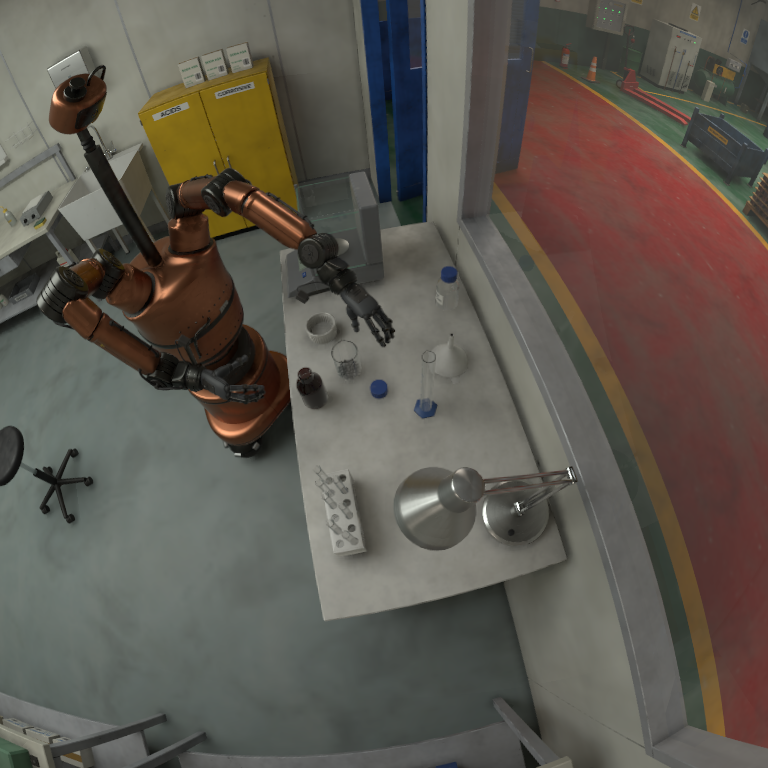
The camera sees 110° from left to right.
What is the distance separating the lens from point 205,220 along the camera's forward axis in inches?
42.86

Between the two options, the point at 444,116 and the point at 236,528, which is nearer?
the point at 444,116

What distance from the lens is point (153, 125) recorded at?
71.31 inches

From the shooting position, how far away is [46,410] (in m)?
2.118

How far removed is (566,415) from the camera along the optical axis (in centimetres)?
80.4

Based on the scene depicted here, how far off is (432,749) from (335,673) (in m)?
0.532

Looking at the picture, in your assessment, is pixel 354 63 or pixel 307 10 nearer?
pixel 307 10

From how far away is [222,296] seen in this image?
1.193m

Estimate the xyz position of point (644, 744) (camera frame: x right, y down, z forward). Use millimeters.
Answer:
(535, 740, 450)

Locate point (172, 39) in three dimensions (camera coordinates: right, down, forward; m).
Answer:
(-1.371, -2.232, 1.640)

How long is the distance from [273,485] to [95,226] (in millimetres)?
2194

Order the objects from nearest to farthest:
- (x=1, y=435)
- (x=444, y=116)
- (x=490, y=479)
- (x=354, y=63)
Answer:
(x=490, y=479) → (x=444, y=116) → (x=1, y=435) → (x=354, y=63)

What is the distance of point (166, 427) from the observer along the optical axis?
2002 mm

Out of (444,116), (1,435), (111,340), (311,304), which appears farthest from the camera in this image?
(1,435)

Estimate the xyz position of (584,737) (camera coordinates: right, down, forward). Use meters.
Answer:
(0.594, 1.048, 0.745)

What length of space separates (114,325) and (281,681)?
5.118ft

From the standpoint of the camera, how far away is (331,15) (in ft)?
5.893

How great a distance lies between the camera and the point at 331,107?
2.417 m

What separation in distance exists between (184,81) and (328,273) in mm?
2228

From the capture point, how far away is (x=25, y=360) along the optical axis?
7.803 feet

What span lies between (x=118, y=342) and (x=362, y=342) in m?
0.686

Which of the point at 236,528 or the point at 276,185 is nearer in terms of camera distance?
the point at 236,528

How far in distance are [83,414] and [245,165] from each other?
1951 mm
